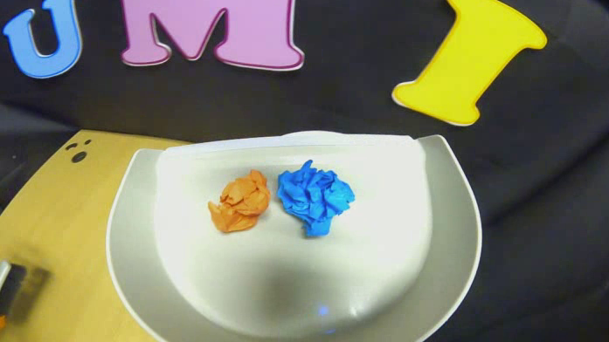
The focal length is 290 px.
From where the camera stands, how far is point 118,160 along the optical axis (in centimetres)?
63.0

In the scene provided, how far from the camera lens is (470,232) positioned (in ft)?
0.378

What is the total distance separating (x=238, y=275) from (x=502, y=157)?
563mm

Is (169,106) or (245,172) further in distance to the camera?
(169,106)

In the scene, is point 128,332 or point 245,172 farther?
point 128,332

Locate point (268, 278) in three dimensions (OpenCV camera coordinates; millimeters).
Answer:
(-19, 64, 136)

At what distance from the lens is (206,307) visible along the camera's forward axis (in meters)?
0.123

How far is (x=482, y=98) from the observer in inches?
15.48

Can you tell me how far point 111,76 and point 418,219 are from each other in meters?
0.632

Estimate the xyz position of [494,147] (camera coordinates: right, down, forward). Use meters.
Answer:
(0.369, -0.076, 0.461)

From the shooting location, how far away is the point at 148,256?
5.11 inches

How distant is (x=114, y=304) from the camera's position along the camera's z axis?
0.347m

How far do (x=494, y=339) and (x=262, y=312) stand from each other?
761 millimetres

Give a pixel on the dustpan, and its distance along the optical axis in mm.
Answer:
[294,311], 123 mm

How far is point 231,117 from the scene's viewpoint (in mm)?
551

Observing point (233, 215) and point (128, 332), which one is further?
point (128, 332)

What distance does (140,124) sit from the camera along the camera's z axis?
0.594 meters

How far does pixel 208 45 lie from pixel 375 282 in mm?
468
